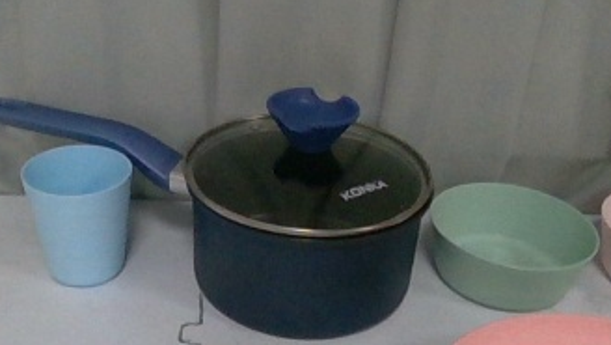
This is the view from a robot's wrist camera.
Operator: If some code reports x(the lid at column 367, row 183) > x(the light blue cup) for this photo, which way across the image, left or right, does its x-axis run?
a) right
b) left
Robot: a
Operator: Looking at the front of a transparency of this image, is the light blue cup on the right or left of the lid?
a) left
b) right
Robot: a
Operator: A caption banner slides in from one edge of the photo. From which edge, top or bottom, must it come to cover the light blue cup before the lid?
a) bottom
b) top
Robot: a
